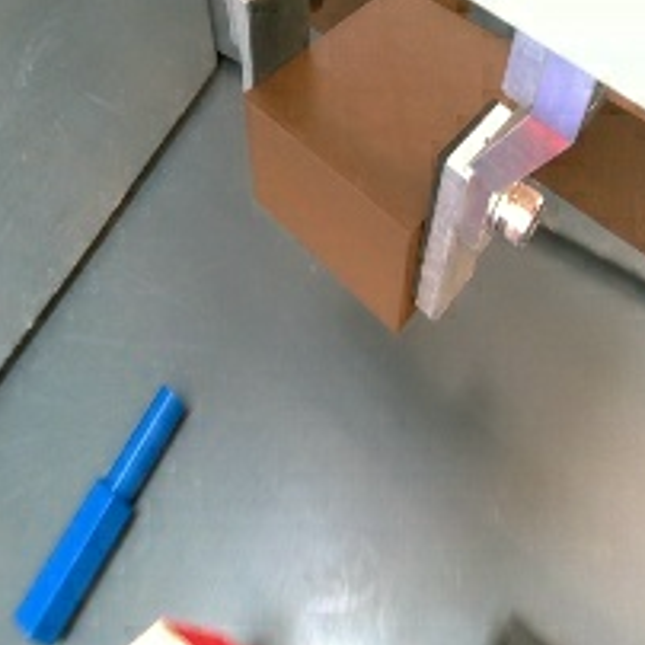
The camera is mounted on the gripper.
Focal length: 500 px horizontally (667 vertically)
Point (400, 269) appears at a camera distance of 13.2 centimeters.
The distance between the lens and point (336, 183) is 13.8 centimeters.
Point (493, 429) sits 24.3 centimeters from the camera.
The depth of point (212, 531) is 24.4 centimeters.
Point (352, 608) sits 22.5 centimeters from the camera.
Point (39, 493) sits 26.3 centimeters from the camera.
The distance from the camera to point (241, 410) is 26.3 centimeters.
